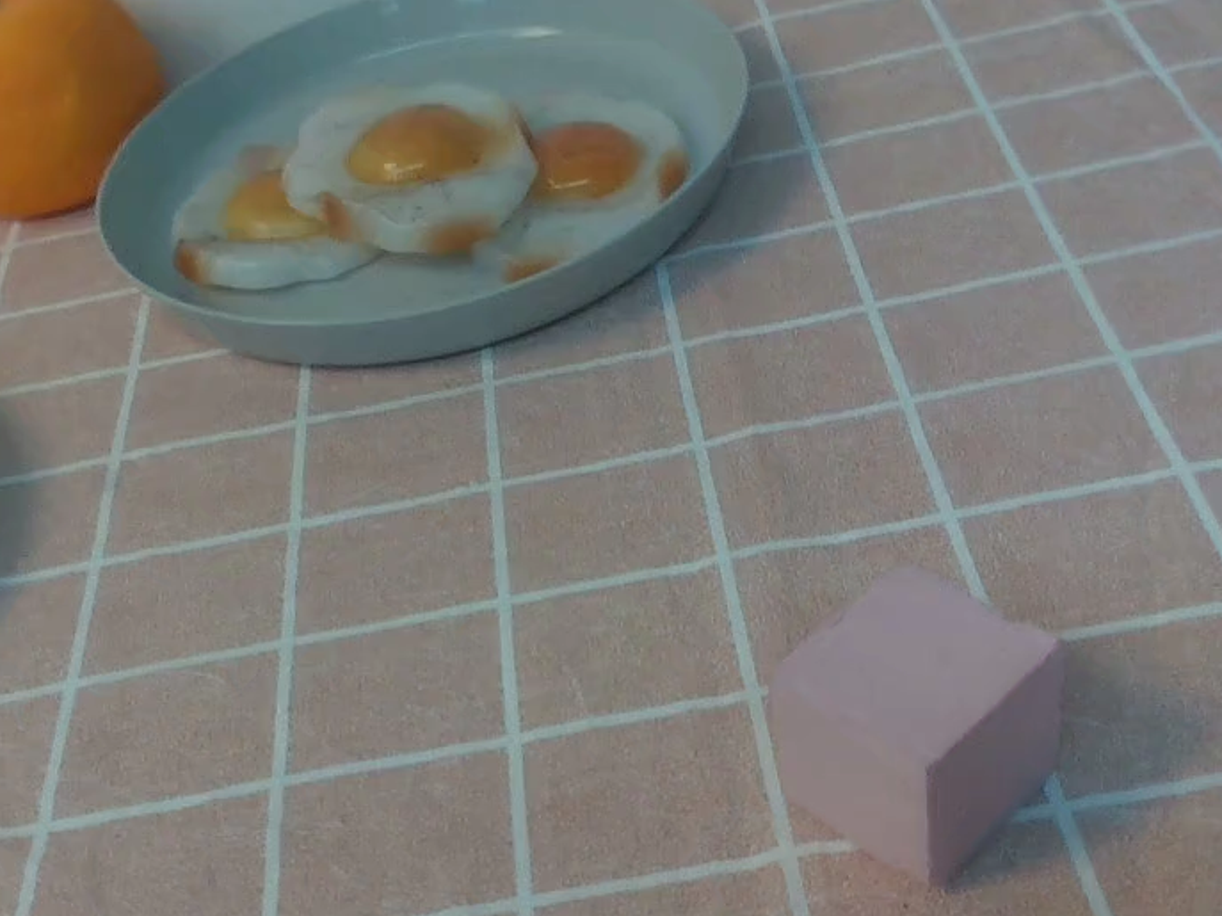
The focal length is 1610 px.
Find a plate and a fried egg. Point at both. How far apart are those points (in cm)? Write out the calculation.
Plate: at (377, 306), depth ≈ 43.5 cm
Fried egg: at (410, 164), depth ≈ 44.5 cm
Gap in the image plane ≈ 4.2 cm
Depth gap = 44.5 − 43.5 = 1.0 cm
Total distance = √(gap in the image plane² + depth gap²) = √(4.2² + 1.0²) = 4.3 cm
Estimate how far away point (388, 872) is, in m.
0.30
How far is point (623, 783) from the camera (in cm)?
30.5
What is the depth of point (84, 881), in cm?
31.3
